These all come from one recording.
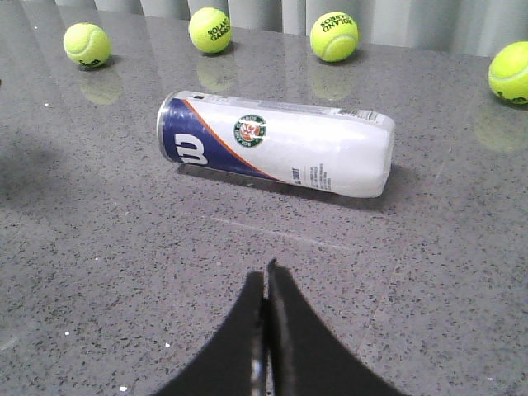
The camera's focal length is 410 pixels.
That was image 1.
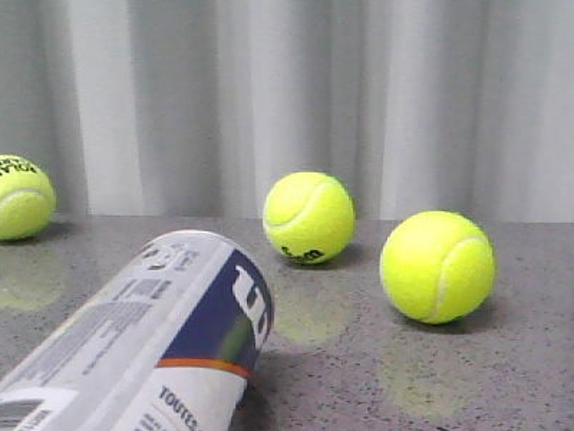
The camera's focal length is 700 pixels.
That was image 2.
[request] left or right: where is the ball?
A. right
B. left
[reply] A
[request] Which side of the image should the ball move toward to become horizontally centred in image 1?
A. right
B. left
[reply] B
